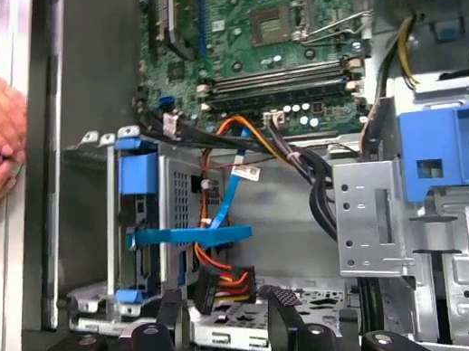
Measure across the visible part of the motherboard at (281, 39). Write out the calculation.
Real size ≈ 24.9 cm
Edge pixels: (142, 38), (361, 41)
Apparent size = √((361 - 142)² + (41 - 38)²) = 219 px
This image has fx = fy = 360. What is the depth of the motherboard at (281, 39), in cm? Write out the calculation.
Distance from the camera = focal length · real size / apparent size = 360 · 24.9 / 219 = 40.9 cm
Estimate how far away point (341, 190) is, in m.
0.199
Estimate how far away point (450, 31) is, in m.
0.325
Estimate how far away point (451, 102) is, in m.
0.181
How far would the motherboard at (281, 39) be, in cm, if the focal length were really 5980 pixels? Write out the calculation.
Distance from the camera = focal length · real size / apparent size = 5980 · 24.9 / 219 = 679.9 cm
